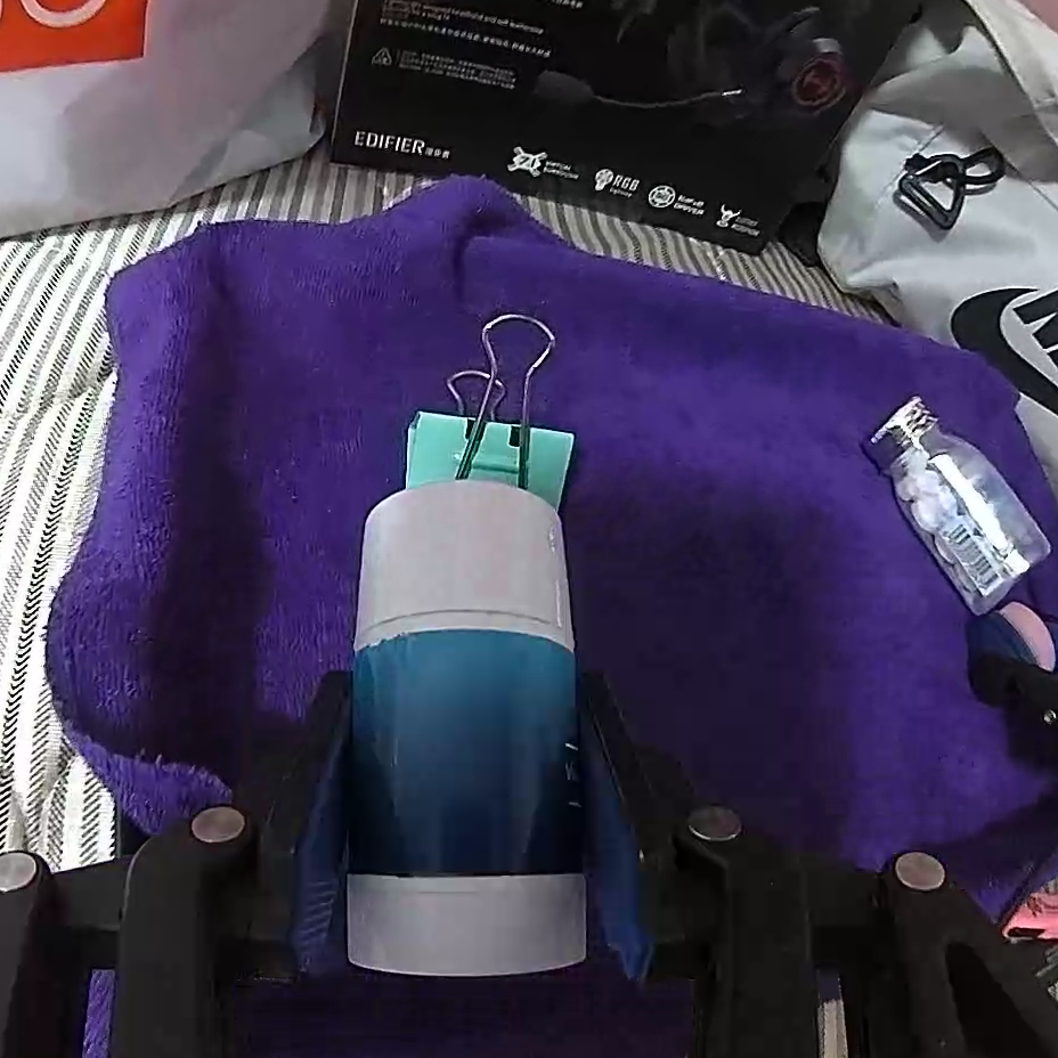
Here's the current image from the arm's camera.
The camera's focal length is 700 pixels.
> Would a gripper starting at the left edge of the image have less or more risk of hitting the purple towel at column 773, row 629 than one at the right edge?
less
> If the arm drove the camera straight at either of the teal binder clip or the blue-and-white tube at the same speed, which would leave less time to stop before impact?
the blue-and-white tube
